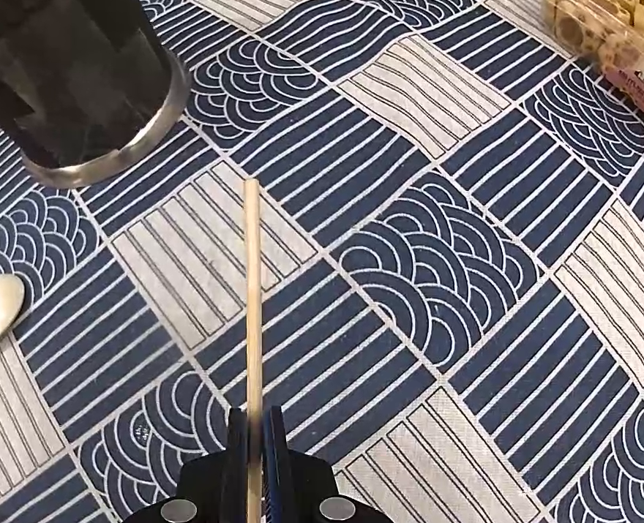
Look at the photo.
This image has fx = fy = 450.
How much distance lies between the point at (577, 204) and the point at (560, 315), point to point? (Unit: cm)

6.3

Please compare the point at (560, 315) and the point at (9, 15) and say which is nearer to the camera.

point at (9, 15)

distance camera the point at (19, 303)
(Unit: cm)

19.2

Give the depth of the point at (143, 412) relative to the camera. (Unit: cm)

17.5

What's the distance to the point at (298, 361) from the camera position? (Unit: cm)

18.2

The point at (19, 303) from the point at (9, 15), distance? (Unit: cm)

14.4

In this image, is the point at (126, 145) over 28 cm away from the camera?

no

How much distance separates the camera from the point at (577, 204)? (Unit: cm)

20.6

